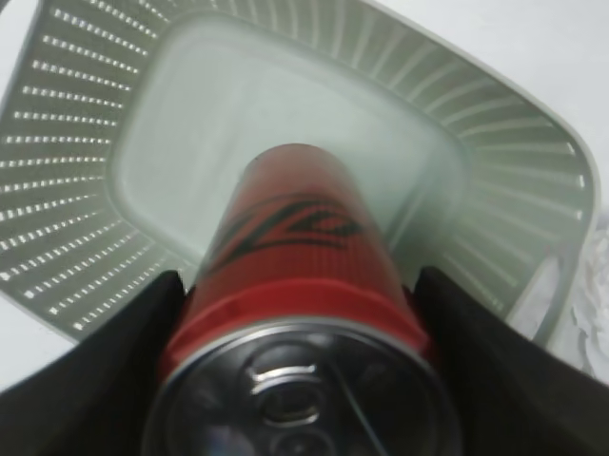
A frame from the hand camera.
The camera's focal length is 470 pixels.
Depth estimate for the basket floor at 190,123, please. I need it in centimeters. Just the number. Answer: 24.6
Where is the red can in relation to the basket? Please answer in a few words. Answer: Above the basket
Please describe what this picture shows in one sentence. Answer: A gripper holds a red can with dark markings over a pale green basket with slotted sides, which rests on a white surface.
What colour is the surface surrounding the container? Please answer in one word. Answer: White
